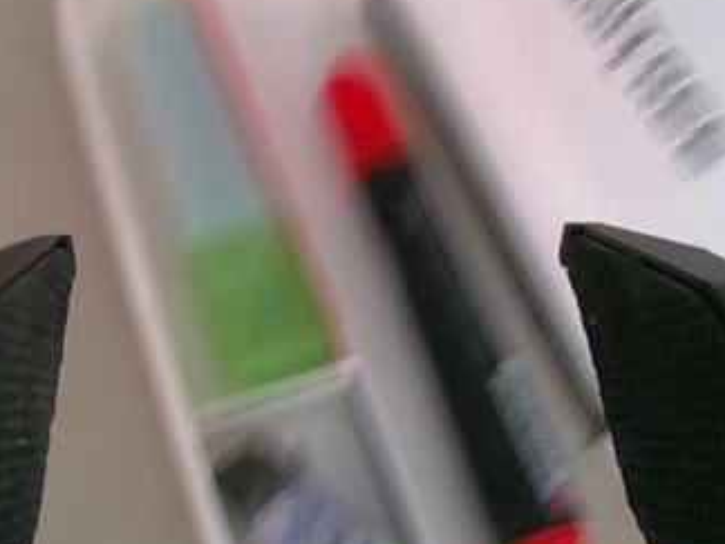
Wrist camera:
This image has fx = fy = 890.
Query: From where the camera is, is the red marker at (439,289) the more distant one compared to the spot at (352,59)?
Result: no
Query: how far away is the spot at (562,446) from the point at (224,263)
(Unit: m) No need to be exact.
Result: 0.09 m
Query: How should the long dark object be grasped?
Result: Turn the gripper so its fingers close across the narrow sides of the object, near its middle.
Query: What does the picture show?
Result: A blurry close-up, seen between two dark gripper fingers, of a pale compartmented tray holding a black marker-like object with red ends and a green and pale blue item.
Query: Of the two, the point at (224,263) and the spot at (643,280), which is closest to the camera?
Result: the spot at (643,280)
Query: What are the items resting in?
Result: A pale tray with compartments
